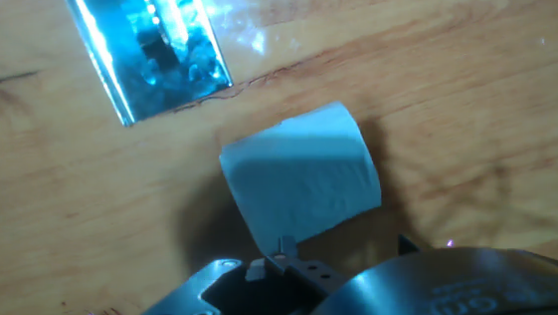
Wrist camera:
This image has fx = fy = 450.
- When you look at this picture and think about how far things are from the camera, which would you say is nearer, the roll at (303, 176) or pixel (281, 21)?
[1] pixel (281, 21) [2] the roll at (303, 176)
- 2
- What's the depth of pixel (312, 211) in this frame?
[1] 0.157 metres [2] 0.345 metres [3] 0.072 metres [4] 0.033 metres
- 2
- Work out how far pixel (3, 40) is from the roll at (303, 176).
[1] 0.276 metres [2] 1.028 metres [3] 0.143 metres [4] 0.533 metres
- 1
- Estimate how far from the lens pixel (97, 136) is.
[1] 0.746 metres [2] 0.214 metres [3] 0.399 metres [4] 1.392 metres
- 3
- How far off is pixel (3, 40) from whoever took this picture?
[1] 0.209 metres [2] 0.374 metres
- 2
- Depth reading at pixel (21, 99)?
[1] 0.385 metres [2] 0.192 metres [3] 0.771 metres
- 1
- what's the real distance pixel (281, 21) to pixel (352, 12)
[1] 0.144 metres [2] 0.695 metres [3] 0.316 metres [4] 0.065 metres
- 4
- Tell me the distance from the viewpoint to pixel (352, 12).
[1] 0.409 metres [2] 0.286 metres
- 1
